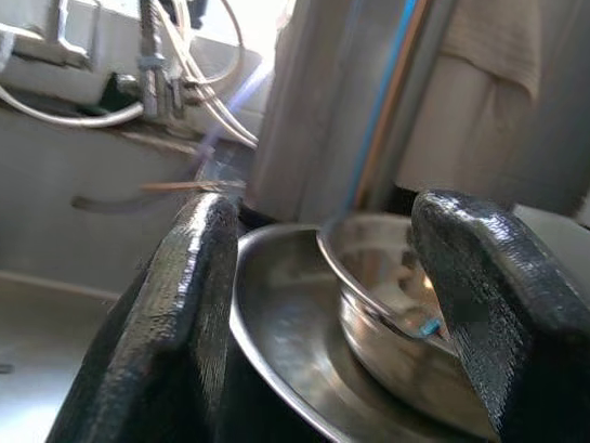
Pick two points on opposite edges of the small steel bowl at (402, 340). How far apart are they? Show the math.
True size ≈ 11.3 cm
Opposite edges: (351, 214), (433, 417)
Size in the image = √((433 - 351)² + (417 - 214)²) = 219 px
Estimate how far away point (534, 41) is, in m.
0.42
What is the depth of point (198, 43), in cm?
54.9
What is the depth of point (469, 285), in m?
0.07
